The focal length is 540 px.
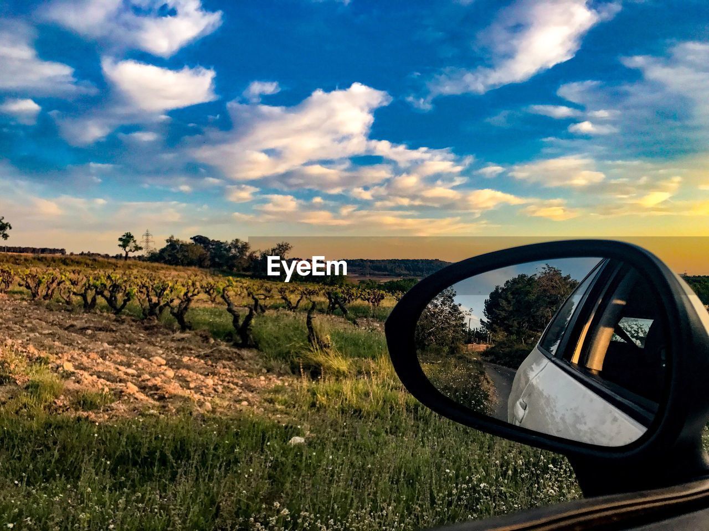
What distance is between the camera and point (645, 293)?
139 cm

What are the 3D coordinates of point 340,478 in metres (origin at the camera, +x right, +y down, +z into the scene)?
(-0.11, 1.73, 4.38)

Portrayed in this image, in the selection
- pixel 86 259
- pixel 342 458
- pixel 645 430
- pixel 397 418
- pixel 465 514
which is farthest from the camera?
pixel 86 259

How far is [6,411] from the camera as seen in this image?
6.12 meters

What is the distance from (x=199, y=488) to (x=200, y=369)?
239 inches

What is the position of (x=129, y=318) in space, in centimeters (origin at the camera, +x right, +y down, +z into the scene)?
(-624, 148, 1501)

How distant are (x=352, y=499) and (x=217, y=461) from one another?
146 cm

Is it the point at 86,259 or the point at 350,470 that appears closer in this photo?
the point at 350,470

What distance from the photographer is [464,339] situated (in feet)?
6.72

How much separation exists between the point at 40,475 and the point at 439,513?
10.7 ft

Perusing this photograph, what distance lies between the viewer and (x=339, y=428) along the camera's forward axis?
6.06 metres

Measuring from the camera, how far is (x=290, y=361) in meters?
11.3

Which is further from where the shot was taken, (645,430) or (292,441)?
(292,441)

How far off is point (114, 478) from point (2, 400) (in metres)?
3.13

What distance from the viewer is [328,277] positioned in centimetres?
3709

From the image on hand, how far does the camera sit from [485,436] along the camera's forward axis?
227 inches

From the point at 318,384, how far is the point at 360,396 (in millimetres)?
1467

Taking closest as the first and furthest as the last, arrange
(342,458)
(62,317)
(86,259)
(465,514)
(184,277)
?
(465,514) → (342,458) → (62,317) → (184,277) → (86,259)

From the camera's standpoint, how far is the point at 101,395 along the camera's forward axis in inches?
275

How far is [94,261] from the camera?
40375 mm

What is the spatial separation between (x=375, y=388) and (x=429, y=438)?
7.31ft

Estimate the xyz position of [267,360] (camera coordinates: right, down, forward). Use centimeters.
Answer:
(-182, 201, 1139)

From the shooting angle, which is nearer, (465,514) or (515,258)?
(515,258)
